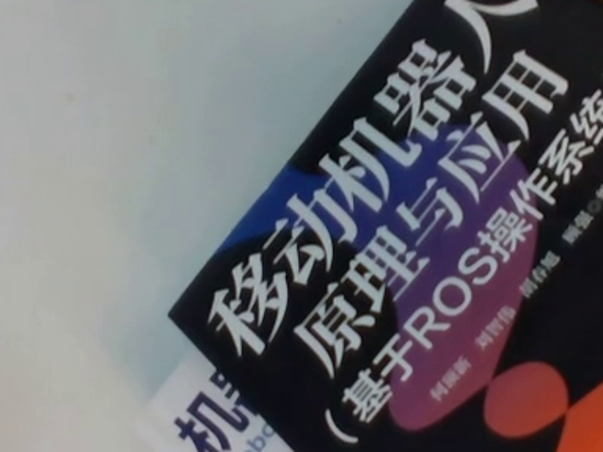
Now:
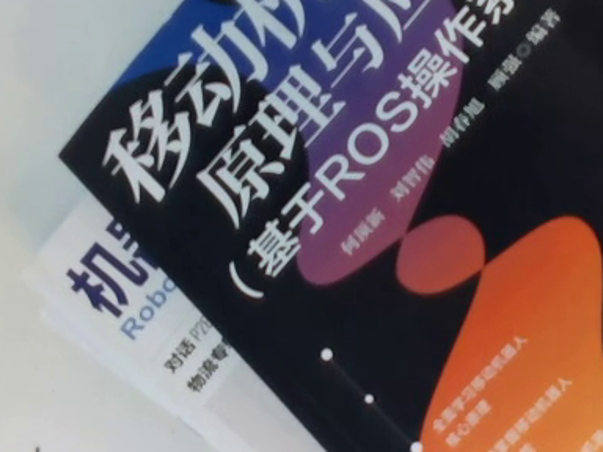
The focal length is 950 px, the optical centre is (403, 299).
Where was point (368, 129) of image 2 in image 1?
[451, 282]
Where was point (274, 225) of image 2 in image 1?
[366, 374]
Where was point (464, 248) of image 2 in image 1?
[547, 393]
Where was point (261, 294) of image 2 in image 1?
[356, 439]
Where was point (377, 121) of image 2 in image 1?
[460, 275]
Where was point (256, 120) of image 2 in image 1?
[348, 277]
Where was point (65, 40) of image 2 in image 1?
[168, 203]
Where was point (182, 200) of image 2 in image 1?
[281, 352]
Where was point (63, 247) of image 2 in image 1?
[171, 397]
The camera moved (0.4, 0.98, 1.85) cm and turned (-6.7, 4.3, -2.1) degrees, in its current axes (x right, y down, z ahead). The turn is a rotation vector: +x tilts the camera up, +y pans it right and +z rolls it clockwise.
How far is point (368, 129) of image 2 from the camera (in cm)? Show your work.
Match in image 1: (451, 282)
Lens distortion: small
With the camera's turn undone = (451, 282) rotated by (6.7, -4.3, 2.1) degrees = (382, 171)
Parallax in y = 171 − 129 = 42 px
Pixels from centre = 171 − 299 = -128 px
Depth = (focal length × move down − pixels from centre × move ahead) / parallax = (950 × 0.98 − (-128) × 1.85) / 42 = (931 − (-236.8)) / 42 = 1167.8 / 42 = 27.8 cm
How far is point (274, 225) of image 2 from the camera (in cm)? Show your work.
Match in image 1: (366, 374)
Lens distortion: small
With the camera's turn undone = (366, 374) rotated by (6.7, -4.3, 2.1) degrees = (294, 260)
Parallax in y = 260 − 225 = 35 px
Pixels from centre = 260 − 299 = -39 px
Depth = (focal length × move down − pixels from centre × move ahead) / parallax = (950 × 0.98 − (-39) × 1.85) / 35 = (931 − (-72.15)) / 35 = 1003.15 / 35 = 28.7 cm
